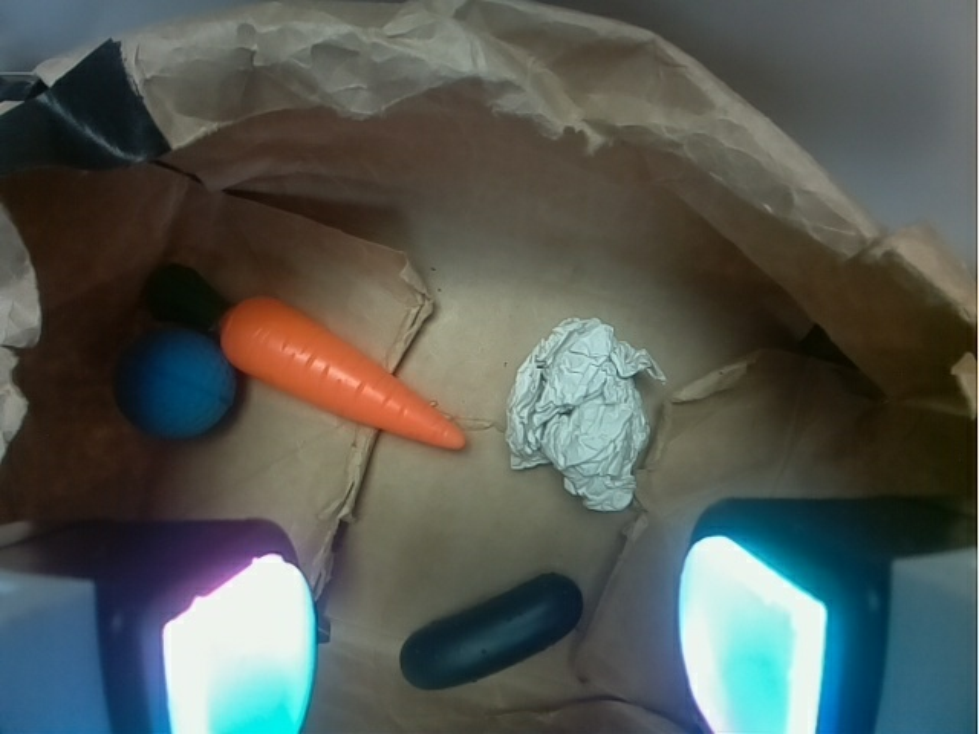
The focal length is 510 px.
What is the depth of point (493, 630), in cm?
18.1
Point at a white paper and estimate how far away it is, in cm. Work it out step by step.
Position in the image: (583, 407)
Edges: (563, 478), (604, 323)
Span in the image = √((604 - 563)² + (478 - 323)²) = 160 px
Real span ≈ 5.1 cm
Distance = focal length × real span / span in the image = 510 × 5.1 / 160 = 16.3 cm
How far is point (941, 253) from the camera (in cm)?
7.9
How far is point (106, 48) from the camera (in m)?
0.085
